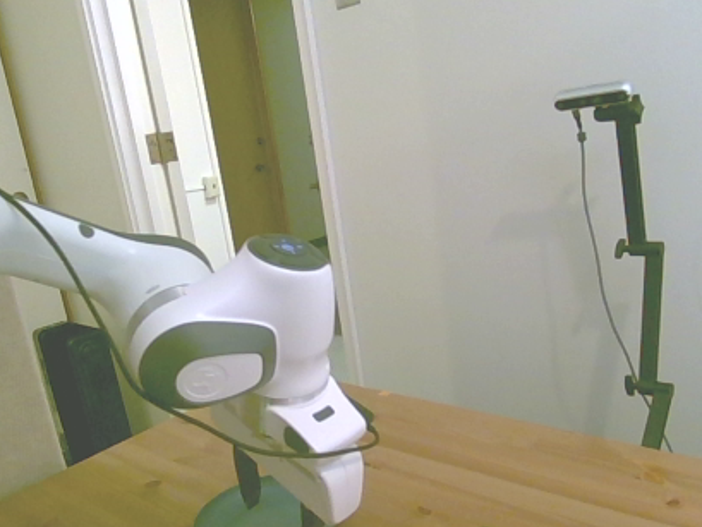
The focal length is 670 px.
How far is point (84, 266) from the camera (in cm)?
56.1
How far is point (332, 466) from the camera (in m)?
0.60
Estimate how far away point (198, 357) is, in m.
0.51
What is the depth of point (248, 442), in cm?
68.8
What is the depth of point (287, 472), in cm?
65.2
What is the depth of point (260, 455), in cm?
67.9
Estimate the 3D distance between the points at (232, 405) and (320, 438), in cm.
14.4
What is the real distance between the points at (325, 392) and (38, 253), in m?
0.27
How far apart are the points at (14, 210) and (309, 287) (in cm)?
22.6
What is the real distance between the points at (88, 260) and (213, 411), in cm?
23.2
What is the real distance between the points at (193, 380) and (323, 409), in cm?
13.7
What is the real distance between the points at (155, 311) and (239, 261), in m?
0.08
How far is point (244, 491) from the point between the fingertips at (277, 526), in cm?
5.2
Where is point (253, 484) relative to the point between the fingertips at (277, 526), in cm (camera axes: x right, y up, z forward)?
-2.7, 4.5, 0.3
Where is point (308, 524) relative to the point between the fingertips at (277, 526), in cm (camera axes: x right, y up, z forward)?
4.1, 2.6, -7.1
